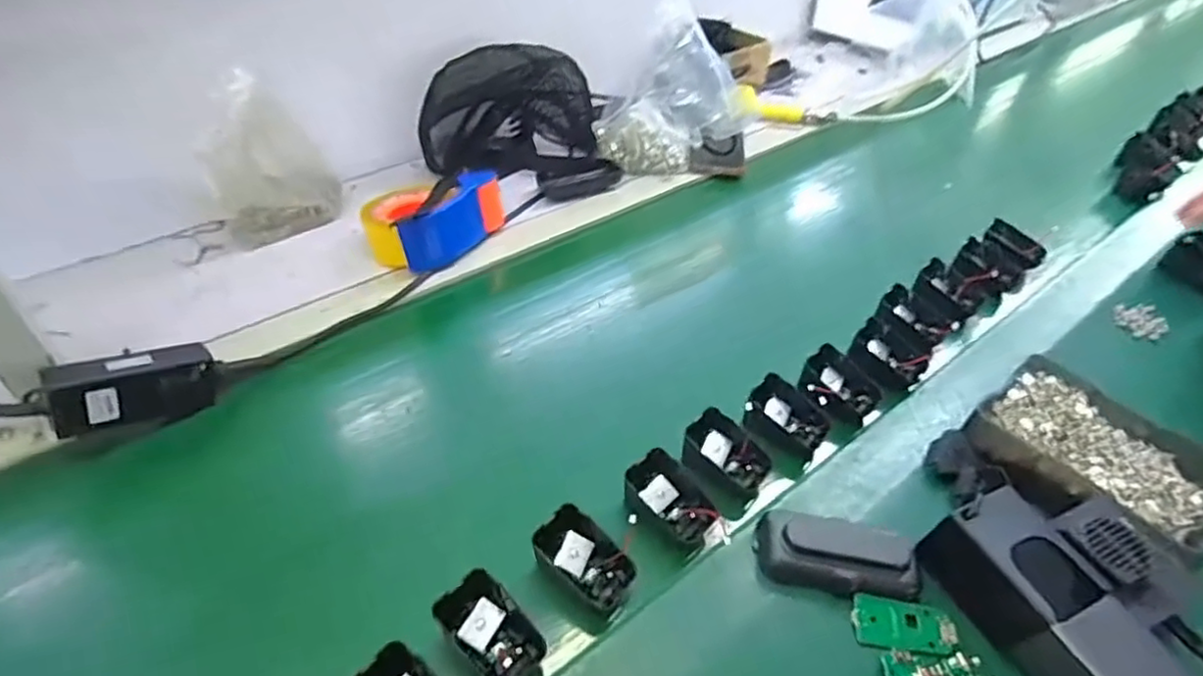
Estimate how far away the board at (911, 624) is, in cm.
42.1
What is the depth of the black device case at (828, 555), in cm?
44.4
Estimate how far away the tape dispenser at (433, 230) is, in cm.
72.2
